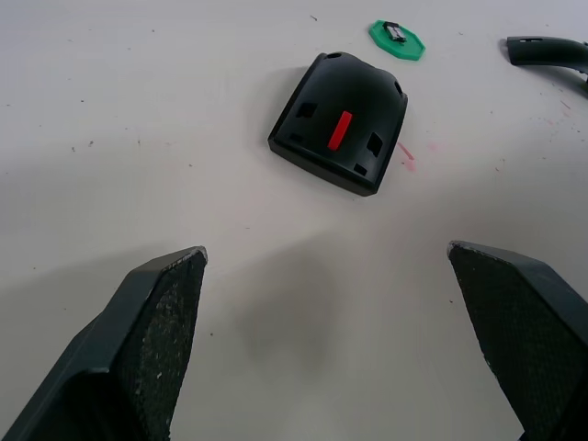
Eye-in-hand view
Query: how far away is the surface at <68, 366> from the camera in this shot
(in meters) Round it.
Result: 0.06 m
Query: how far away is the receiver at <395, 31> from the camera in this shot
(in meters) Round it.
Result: 0.28 m
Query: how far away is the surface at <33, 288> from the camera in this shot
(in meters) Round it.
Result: 0.11 m
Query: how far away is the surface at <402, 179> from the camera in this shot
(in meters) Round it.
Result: 0.20 m
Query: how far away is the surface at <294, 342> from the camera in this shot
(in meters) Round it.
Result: 0.13 m
